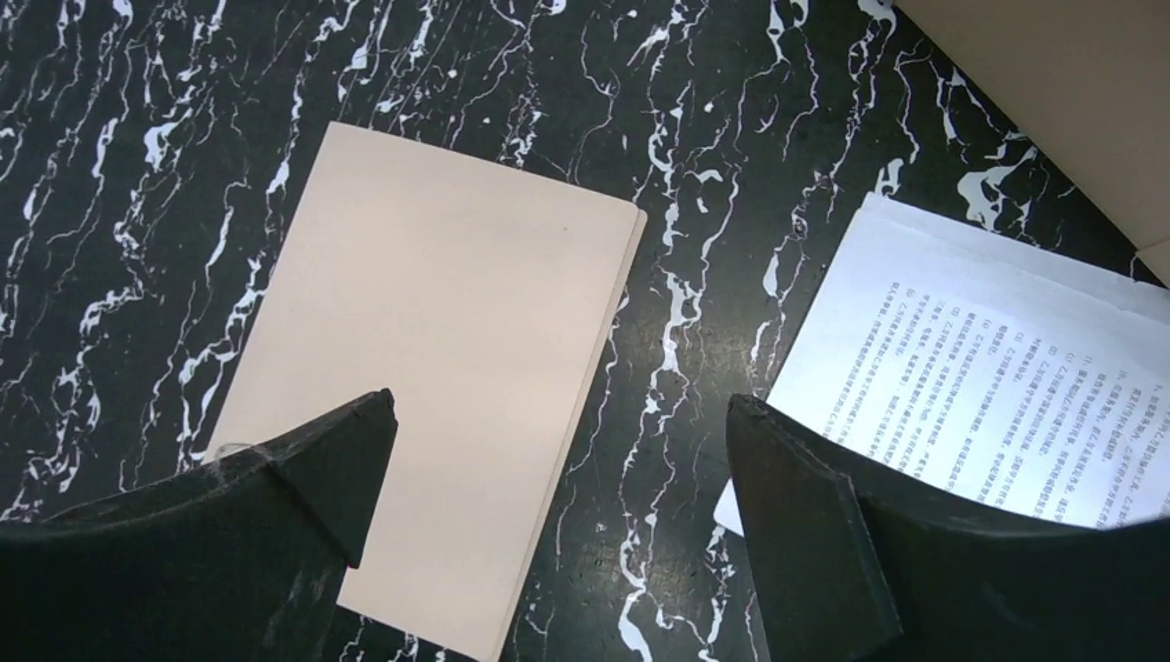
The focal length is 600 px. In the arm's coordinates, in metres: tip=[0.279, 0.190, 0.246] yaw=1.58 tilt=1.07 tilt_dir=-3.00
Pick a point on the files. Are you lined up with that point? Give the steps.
Files: at (980, 379)
Spot straight below the gripper: (657, 429)
Error right in the picture: about 0.185 m
Error up in the picture: about 0.024 m
Picture right, in the arm's axes = (cos(yaw), sin(yaw)) = (cos(1.58), sin(1.58)) = (-0.009, 1.000)
Picture up, in the arm's axes = (-sin(yaw), cos(yaw)) = (-1.000, -0.009)
Move = error right * picture right + error up * picture up = 0.185 * (-0.009, 1.000) + 0.024 * (-1.000, -0.009) = (-0.026, 0.185) m
Goal = tip + move = (0.279, 0.190) + (-0.026, 0.185) = (0.253, 0.375) m
Length of the move = sqrt((-0.026)^2 + 0.185^2) = 0.187 m
Lined up (within 0.02 m)? 0.187 >= 0.02, so no
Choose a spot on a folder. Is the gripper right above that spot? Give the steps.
Folder: at (442, 359)
Spot straight below the gripper: (657, 429)
Error right in the picture: about -0.144 m
Error up in the picture: about 0.048 m
Picture right, in the arm's axes = (cos(yaw), sin(yaw)) = (cos(1.58), sin(1.58)) = (-0.009, 1.000)
Picture up, in the arm's axes = (-sin(yaw), cos(yaw)) = (-1.000, -0.009)
Move = error right * picture right + error up * picture up = -0.144 * (-0.009, 1.000) + 0.048 * (-1.000, -0.009) = (-0.047, -0.144) m
Goal = tip + move = (0.279, 0.190) + (-0.047, -0.144) = (0.232, 0.046) m
Length of the move = sqrt((-0.047)^2 + (-0.144)^2) = 0.151 m
Lined up (within 0.02 m)? 0.151 >= 0.02, so no
